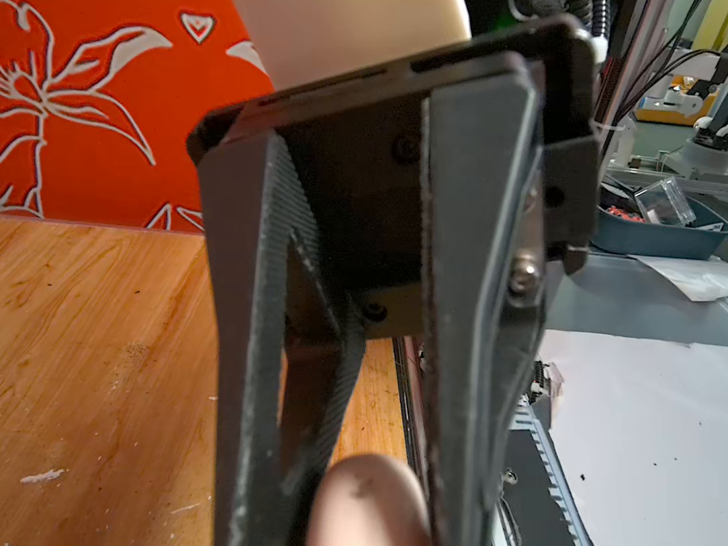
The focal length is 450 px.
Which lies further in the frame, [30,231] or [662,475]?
[30,231]

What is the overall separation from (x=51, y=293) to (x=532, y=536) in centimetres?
55.8

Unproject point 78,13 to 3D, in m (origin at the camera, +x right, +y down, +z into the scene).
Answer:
(-0.378, -0.321, 0.606)

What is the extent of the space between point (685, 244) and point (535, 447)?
543 mm

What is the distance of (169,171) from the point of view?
2.349ft

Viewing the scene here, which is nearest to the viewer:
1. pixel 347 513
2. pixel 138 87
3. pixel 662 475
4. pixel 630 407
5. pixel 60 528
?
pixel 347 513

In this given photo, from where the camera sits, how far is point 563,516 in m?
0.371

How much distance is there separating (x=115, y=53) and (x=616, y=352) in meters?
0.760

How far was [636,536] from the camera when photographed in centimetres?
36.5

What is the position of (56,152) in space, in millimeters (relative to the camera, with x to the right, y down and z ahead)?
(-472, -172, 694)

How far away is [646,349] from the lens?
1.882 ft

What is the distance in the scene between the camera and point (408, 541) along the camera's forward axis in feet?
0.229

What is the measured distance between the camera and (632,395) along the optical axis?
0.503 m

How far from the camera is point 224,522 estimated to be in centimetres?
6.9

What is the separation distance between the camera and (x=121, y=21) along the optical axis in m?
0.612

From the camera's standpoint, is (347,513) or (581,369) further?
(581,369)

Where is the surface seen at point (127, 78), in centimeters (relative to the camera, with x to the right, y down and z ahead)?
(-33.6, -25.7, 64.6)

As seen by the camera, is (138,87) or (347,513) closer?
(347,513)

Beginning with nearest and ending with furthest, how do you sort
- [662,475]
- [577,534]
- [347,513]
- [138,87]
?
[347,513], [577,534], [662,475], [138,87]

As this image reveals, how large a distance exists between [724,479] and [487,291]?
0.501m

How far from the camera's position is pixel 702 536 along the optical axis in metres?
0.371

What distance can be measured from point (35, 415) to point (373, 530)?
441 millimetres

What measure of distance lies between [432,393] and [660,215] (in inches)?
34.37
